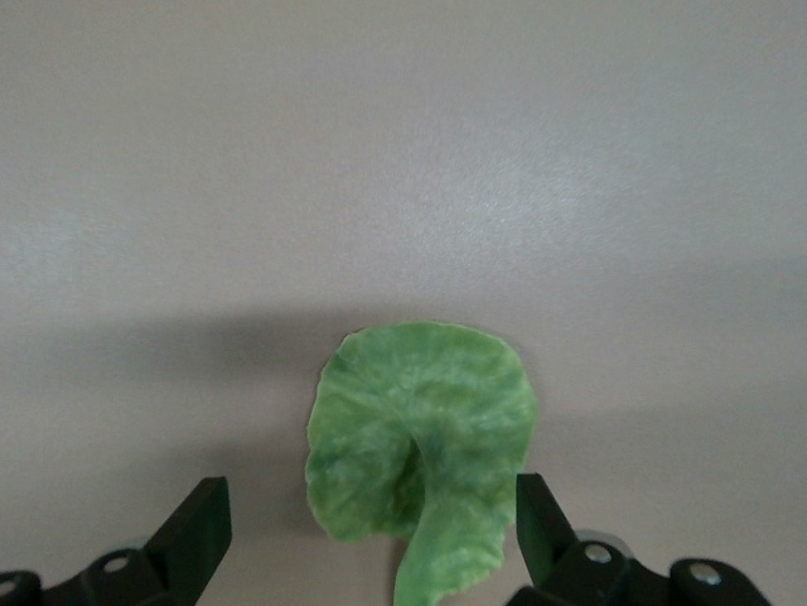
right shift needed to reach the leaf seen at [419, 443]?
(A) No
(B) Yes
B
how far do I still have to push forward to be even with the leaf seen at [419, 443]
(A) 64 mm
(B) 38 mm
B
